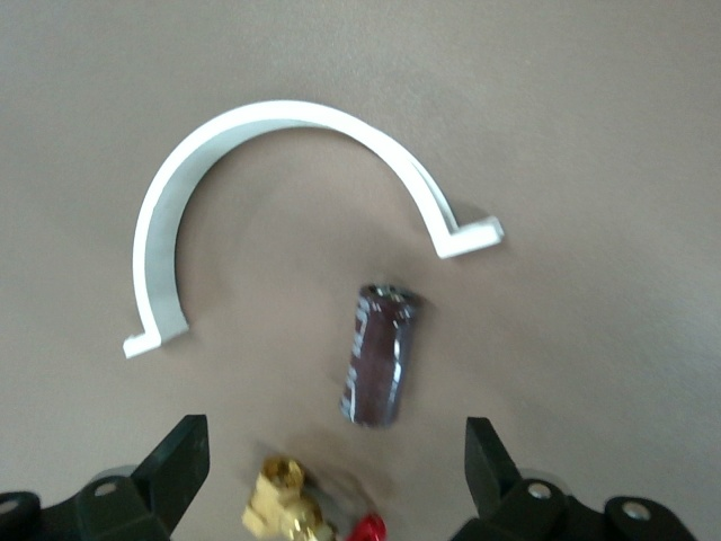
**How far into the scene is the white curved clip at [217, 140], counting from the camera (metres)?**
Approximately 0.203 m.

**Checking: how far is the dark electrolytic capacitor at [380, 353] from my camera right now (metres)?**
Approximately 0.195 m.

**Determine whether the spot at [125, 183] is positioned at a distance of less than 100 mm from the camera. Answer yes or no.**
No.

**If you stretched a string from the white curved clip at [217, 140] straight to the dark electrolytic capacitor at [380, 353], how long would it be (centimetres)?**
Approximately 12.4 cm.

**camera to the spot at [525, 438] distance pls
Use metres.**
Approximately 0.212 m.

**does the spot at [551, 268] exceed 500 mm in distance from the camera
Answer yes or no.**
No.

